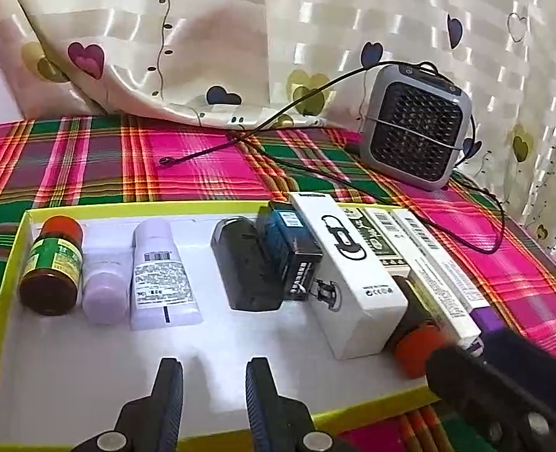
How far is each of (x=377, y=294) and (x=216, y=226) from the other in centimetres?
11.5

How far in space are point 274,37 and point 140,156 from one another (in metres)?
0.23

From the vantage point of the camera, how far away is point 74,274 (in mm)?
171

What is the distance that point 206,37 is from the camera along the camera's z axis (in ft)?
1.19

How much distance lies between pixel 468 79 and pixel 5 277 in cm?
68.1

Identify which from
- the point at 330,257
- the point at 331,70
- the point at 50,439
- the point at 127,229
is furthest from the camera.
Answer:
the point at 331,70

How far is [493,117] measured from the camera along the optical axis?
618mm

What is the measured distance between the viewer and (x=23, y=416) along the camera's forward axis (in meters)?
0.12

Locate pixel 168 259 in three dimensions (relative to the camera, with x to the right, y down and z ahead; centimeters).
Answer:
(-6.1, 1.8, 20.4)

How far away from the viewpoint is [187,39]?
0.35 m

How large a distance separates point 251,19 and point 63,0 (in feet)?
0.67

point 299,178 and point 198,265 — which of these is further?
point 299,178

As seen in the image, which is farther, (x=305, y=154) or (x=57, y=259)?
(x=305, y=154)

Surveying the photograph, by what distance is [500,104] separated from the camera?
1.971 feet

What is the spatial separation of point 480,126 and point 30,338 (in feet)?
2.43

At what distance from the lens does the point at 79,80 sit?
36.7 centimetres

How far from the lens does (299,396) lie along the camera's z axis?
17.0 cm

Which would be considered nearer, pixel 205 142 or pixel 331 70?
pixel 205 142

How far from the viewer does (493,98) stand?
0.59 m

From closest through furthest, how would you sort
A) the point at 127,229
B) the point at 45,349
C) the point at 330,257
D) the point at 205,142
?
the point at 45,349, the point at 330,257, the point at 127,229, the point at 205,142

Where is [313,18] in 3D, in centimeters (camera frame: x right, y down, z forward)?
(5.6, -27.0, 43.7)

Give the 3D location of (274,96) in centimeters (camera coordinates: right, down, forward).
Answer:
(-0.1, -17.5, 48.8)

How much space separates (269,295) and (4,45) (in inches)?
15.09
